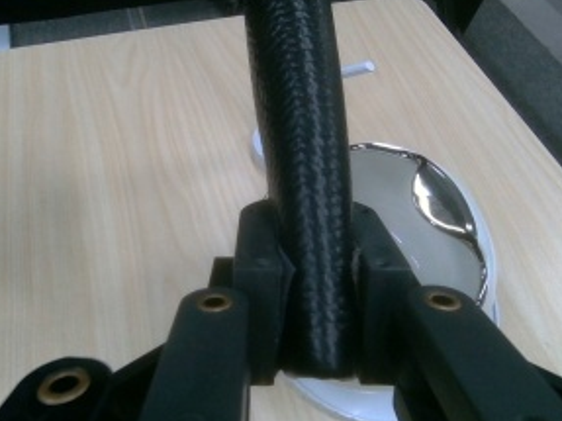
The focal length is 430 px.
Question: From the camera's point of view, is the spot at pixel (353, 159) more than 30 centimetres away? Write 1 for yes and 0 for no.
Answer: 0

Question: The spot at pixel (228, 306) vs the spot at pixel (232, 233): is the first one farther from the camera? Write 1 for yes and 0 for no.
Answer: 0

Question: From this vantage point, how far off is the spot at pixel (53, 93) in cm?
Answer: Looks like 38.3 centimetres.

